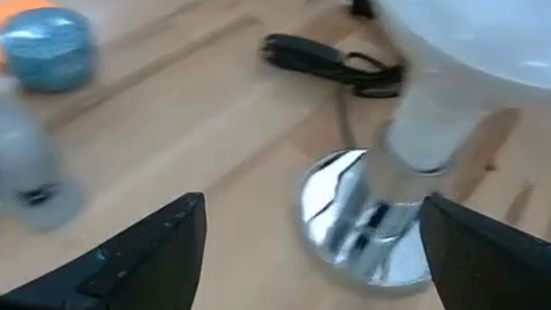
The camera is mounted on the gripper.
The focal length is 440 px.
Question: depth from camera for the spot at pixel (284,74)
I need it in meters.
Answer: 0.373

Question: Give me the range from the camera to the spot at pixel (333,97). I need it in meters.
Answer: 0.365

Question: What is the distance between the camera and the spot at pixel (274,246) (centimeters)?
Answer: 26.7

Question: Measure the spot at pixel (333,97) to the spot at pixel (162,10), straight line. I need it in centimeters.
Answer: 17.8

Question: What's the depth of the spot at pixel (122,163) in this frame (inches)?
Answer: 11.1

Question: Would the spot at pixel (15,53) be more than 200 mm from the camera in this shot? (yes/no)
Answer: Yes

